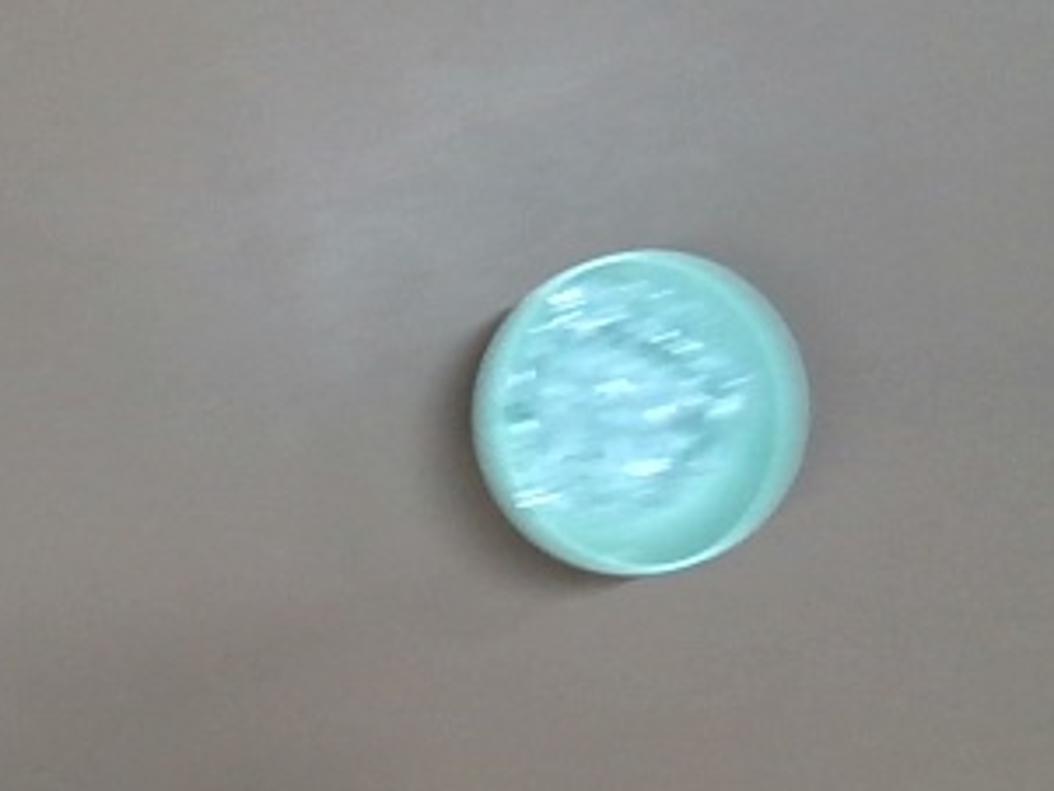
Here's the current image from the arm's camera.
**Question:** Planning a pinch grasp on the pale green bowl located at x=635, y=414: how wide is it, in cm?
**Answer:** 14.5

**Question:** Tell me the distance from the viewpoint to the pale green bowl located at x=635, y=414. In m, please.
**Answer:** 0.592

